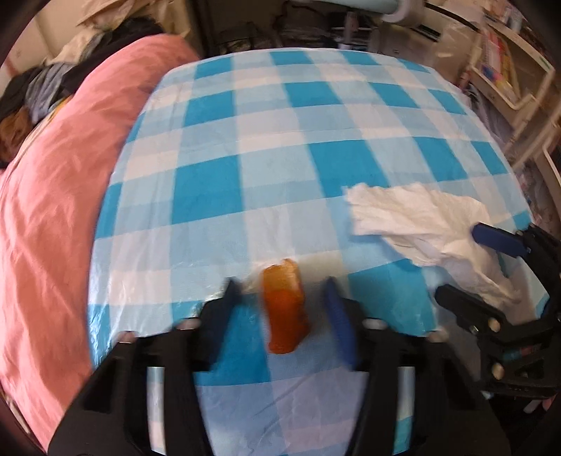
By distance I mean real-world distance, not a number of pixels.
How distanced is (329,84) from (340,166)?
133 mm

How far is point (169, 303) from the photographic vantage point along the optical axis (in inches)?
4.66

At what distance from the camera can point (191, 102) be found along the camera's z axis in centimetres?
20.1

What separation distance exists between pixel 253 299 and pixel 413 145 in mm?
195

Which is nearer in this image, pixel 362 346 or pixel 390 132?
pixel 362 346

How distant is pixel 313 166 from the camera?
0.158m

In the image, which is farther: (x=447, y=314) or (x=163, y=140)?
(x=163, y=140)

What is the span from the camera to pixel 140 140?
180 millimetres

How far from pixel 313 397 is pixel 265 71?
1.070ft

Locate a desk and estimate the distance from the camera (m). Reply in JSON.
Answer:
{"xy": [315, 115], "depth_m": 0.183}

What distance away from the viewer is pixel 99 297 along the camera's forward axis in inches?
4.60

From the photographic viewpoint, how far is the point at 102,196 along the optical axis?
155 millimetres

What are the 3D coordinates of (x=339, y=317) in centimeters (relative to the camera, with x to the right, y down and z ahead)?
(2.7, 4.0, 8.8)

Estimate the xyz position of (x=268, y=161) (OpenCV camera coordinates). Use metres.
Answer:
(-0.008, -0.052, 0.162)

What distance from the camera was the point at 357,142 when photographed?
0.169m

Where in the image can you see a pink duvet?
(53, 210)

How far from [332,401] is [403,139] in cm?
22.0

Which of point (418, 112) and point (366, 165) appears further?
point (418, 112)

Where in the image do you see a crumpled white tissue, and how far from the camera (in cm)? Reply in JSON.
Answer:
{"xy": [420, 225], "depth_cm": 11.2}

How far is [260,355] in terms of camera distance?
0.351 feet
